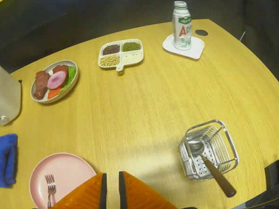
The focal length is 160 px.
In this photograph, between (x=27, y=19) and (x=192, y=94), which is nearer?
(x=192, y=94)

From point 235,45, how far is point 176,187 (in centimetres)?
62.1

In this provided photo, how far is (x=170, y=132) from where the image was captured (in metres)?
0.341

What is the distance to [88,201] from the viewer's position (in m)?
0.081

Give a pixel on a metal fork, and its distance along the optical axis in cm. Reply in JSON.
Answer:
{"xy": [50, 187], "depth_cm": 27.1}

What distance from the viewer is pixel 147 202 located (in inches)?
3.34

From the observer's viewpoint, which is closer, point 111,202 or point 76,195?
point 76,195

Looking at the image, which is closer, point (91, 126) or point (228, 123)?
point (228, 123)

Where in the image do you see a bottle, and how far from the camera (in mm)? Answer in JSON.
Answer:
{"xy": [182, 25], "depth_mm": 424}

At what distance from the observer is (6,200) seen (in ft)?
0.799

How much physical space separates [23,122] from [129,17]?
681 millimetres

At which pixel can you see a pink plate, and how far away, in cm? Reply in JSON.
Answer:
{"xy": [64, 172], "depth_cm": 29.6}

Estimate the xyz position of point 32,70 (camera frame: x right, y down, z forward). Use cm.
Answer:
(-52.5, -20.8, 62.8)

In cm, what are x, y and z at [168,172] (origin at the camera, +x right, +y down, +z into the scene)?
(6.5, 15.5, 28.4)

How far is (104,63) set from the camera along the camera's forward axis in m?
0.514

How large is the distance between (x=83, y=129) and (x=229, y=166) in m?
0.355

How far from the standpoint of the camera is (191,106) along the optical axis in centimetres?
37.5

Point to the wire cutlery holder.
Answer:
[208,150]

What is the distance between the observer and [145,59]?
51.6 centimetres

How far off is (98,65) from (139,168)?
42.3cm

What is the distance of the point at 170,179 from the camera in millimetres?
275
